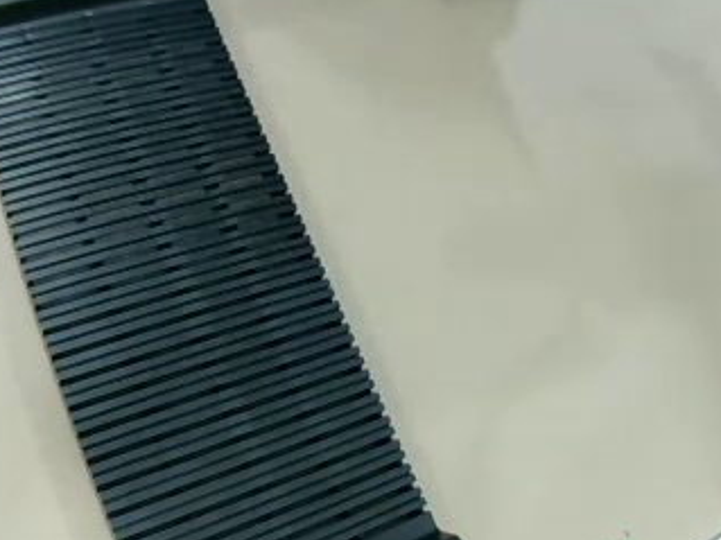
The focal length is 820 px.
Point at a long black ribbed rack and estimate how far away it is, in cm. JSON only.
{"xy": [276, 532], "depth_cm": 45.1}
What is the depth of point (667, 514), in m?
0.570
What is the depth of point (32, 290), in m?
0.450
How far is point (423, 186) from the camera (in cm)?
59.0
